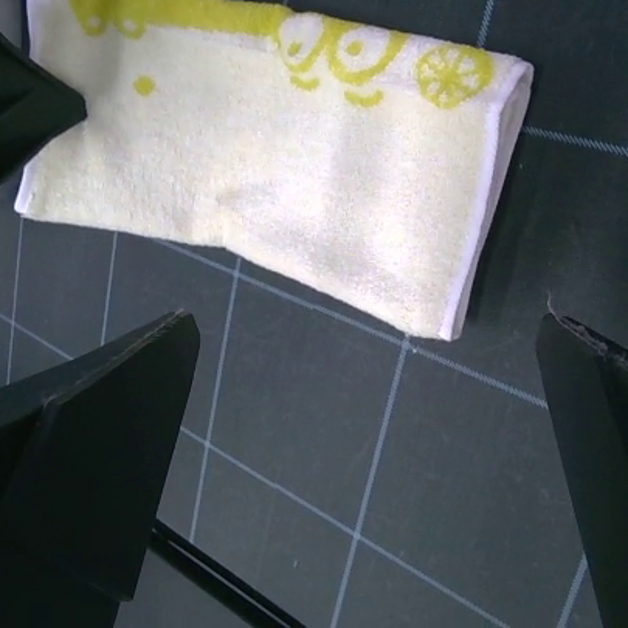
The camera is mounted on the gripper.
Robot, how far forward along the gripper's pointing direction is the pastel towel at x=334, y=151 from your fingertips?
13.3 cm
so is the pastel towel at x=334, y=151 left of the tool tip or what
Yes
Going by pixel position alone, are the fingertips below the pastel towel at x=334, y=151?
Yes
